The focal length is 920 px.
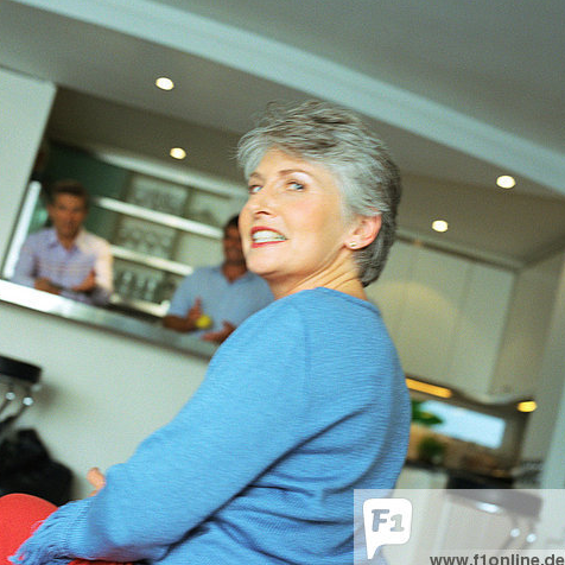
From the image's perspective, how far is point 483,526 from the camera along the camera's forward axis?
583 centimetres

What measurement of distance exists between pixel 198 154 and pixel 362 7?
2.93 m

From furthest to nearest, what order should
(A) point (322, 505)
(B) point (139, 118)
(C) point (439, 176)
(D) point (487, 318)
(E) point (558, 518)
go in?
(D) point (487, 318)
(B) point (139, 118)
(C) point (439, 176)
(E) point (558, 518)
(A) point (322, 505)

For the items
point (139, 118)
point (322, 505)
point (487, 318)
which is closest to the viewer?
point (322, 505)

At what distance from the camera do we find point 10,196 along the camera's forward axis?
5.25 metres

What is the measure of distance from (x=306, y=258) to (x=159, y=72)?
3.70 m

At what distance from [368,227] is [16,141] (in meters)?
4.36

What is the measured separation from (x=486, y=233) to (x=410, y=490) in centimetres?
199

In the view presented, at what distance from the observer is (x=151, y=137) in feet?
21.4

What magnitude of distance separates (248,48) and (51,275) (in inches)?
65.9

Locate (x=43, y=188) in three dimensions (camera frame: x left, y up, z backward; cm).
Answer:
(164, 65, -627)

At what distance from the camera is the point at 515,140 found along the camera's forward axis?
15.8 ft

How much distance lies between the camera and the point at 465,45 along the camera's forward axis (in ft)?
13.2

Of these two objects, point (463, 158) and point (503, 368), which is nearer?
point (463, 158)

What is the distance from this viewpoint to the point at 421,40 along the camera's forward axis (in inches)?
161

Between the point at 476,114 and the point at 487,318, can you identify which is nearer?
the point at 476,114

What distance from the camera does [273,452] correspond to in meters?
0.99

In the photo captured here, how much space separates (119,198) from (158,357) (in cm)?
315

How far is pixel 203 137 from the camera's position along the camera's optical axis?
6248 mm

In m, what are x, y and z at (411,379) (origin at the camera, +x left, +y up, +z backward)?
(-1.04, -0.78, -7.38)

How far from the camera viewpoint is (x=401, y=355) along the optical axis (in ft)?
24.5

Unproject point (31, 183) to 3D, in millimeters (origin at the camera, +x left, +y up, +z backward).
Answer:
(1655, 653, -6035)
